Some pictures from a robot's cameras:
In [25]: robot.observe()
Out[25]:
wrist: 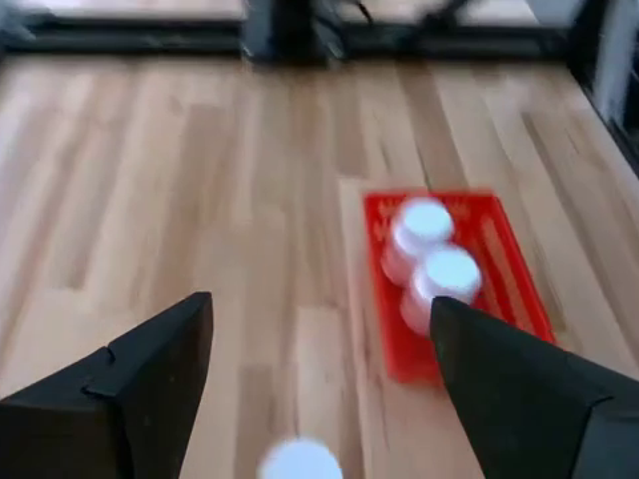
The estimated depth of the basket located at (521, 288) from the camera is 32.5 centimeters.
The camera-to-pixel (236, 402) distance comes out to 30.6 centimeters.
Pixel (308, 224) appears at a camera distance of 40.4 centimeters.
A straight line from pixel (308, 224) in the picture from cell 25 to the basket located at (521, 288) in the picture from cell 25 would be 18.4 centimeters long.
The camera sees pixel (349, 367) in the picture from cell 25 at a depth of 32.8 centimeters.
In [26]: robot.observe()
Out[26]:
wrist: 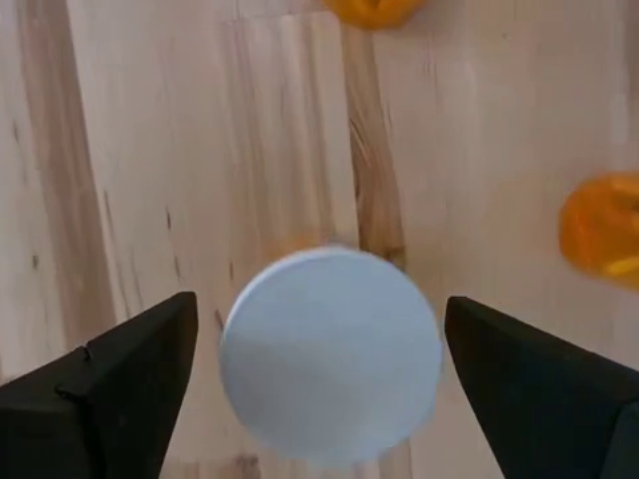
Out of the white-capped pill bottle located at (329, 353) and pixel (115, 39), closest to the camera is the white-capped pill bottle located at (329, 353).
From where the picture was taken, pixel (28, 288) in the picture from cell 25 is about 34.2 centimeters away.
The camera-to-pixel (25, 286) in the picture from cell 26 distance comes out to 14.2 centimeters.
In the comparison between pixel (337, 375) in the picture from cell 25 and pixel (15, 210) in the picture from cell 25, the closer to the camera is pixel (337, 375) in the picture from cell 25.
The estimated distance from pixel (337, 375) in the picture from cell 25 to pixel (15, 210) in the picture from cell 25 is 33.3 centimeters.
